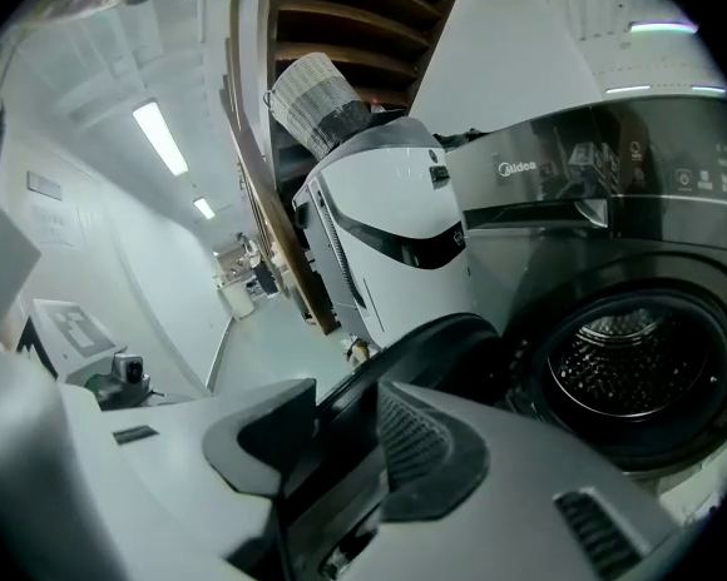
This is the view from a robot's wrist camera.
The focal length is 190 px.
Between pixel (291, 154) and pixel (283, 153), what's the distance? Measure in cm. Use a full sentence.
The real-world distance between pixel (291, 154) and pixel (283, 153) is approximately 8.4 cm.
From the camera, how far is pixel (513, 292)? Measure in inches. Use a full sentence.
The z-distance from the camera to pixel (513, 292) is 10.0 in.
